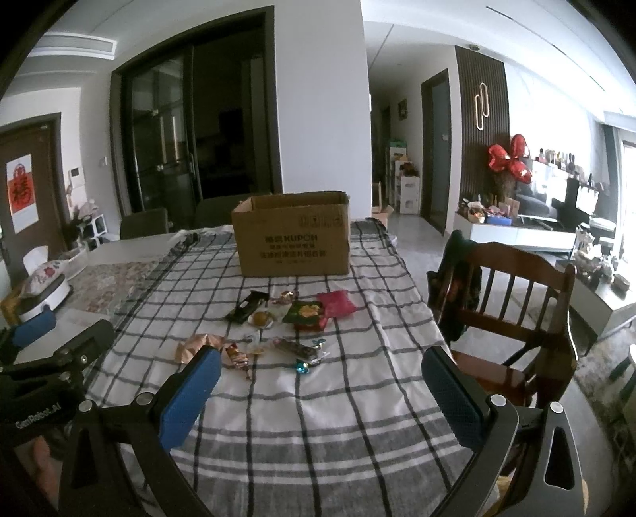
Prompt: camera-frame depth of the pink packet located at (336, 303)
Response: About 16in.

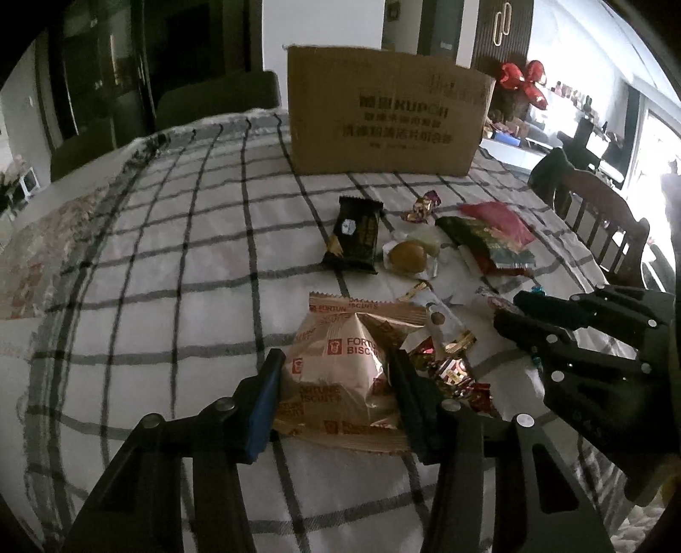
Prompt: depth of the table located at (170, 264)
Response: About 7in.

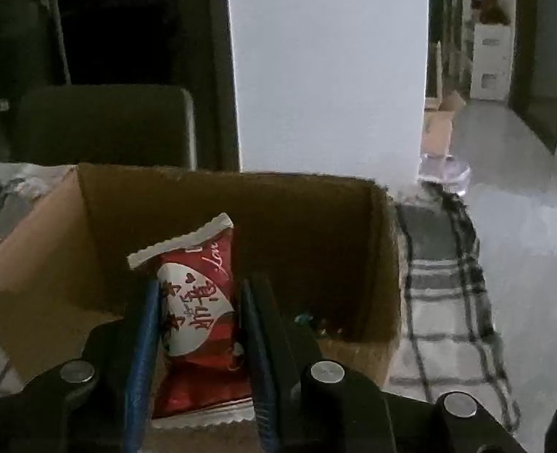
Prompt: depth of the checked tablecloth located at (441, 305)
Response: About 16in.

